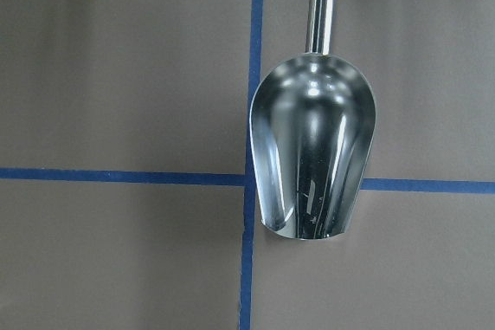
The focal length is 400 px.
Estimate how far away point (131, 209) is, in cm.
35.7
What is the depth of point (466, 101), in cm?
34.0
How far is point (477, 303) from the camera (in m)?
0.340
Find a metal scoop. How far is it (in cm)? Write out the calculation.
Position in the image: (313, 152)
Opposite edges: (248, 118), (375, 118)
Apparent span = 375 - 248 = 127 px
Real span ≈ 9.6 cm
Distance = focal length * real span / apparent span = 400 * 9.6 / 127 = 30.2 cm
